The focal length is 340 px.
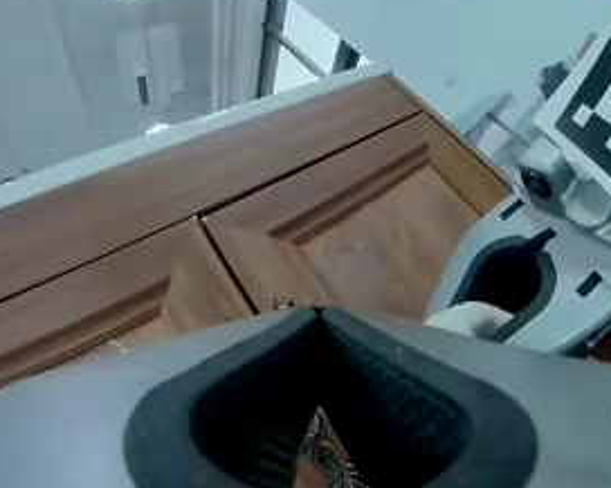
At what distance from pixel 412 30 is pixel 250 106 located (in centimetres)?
318.9

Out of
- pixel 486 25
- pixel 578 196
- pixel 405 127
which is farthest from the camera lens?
pixel 486 25

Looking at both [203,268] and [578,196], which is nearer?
[578,196]

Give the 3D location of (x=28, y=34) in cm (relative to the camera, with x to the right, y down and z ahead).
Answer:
(-414.4, -273.4, 350.4)

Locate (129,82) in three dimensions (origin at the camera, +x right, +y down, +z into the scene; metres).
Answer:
(-3.158, -2.676, 5.096)

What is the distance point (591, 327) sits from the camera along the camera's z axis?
4.91 inches

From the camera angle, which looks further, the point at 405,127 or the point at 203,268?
the point at 405,127

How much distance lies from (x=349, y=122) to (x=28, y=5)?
5.65 meters

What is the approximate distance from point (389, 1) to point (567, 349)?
3550mm

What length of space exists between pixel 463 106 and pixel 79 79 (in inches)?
230.17

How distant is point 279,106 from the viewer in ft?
1.11

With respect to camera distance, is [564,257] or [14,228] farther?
[14,228]

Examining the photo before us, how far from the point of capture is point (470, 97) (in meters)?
2.65

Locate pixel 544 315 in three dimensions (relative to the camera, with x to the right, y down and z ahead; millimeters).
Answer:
(110, 39, 144)

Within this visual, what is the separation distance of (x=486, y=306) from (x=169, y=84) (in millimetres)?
6766

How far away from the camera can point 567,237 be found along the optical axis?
0.15m

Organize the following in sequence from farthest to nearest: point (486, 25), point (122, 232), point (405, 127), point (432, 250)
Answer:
point (486, 25)
point (405, 127)
point (432, 250)
point (122, 232)

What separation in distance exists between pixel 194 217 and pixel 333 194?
0.12 metres

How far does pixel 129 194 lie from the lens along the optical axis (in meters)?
0.26

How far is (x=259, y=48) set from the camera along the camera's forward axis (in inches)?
215.70

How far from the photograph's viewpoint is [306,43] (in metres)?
4.54

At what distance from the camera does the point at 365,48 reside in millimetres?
3264

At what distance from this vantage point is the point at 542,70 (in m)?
1.85
